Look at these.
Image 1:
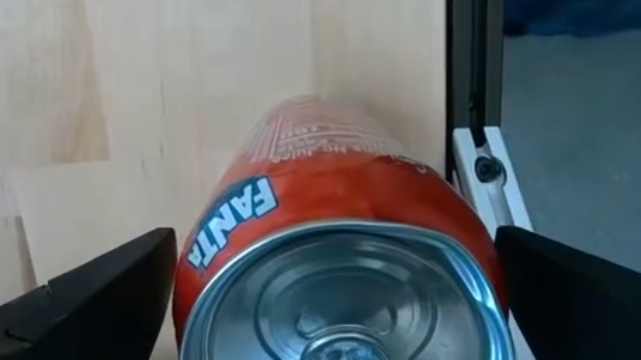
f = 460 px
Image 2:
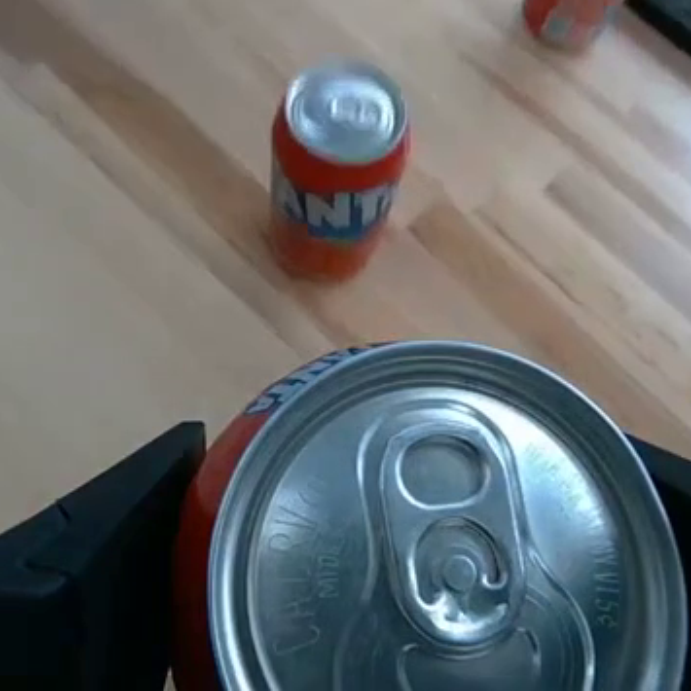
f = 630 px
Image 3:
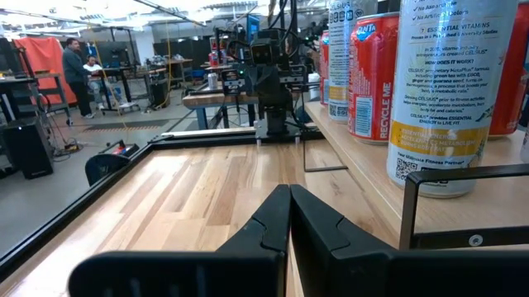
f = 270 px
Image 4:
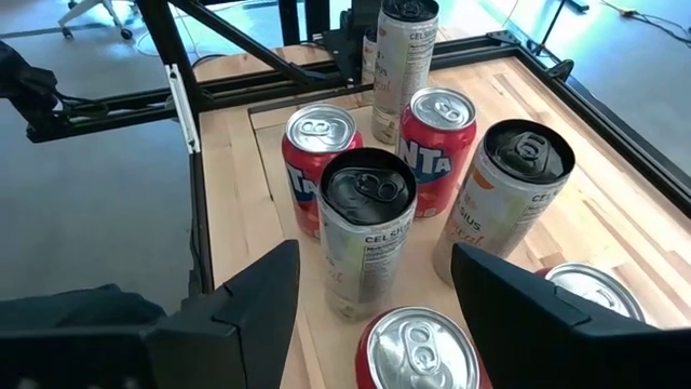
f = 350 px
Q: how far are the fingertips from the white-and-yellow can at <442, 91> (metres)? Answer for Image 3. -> about 0.113 m
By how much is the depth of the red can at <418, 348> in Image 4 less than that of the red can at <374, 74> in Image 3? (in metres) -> 0.073 m
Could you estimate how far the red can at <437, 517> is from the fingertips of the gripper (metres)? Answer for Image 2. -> about 0.042 m
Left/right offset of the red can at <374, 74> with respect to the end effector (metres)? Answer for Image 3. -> 0.089 m right
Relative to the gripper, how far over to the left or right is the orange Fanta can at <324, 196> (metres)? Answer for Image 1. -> 0.006 m left
